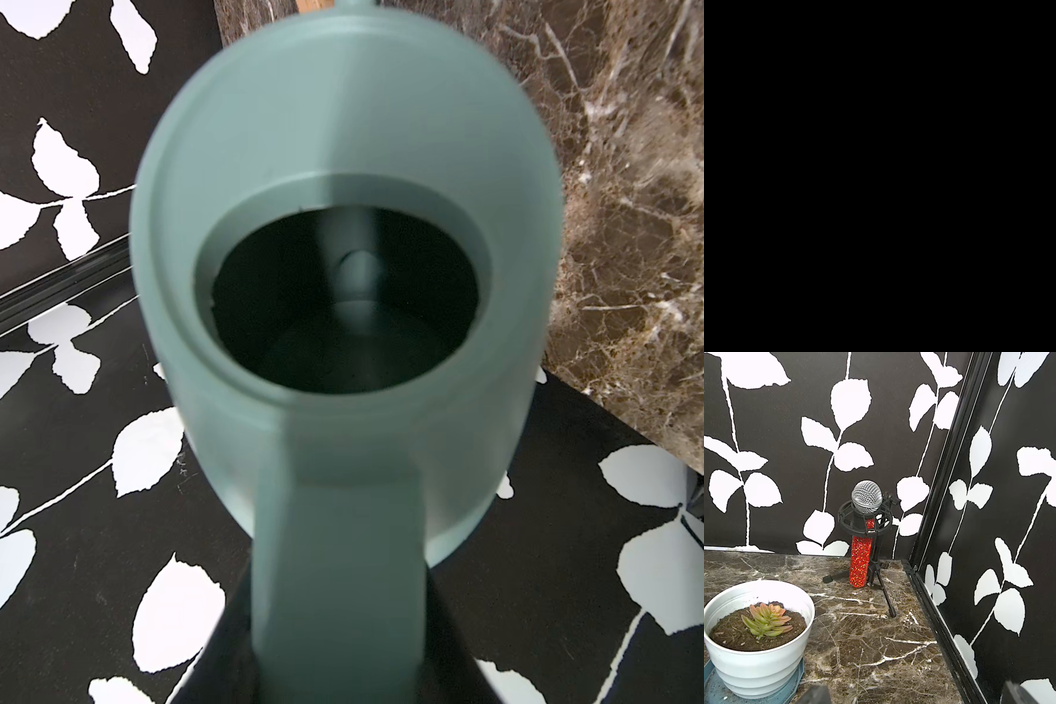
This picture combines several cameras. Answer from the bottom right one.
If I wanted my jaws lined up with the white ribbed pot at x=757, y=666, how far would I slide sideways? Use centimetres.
18.7 centimetres to the left.

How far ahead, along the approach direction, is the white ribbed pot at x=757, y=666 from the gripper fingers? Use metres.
About 0.140 metres.

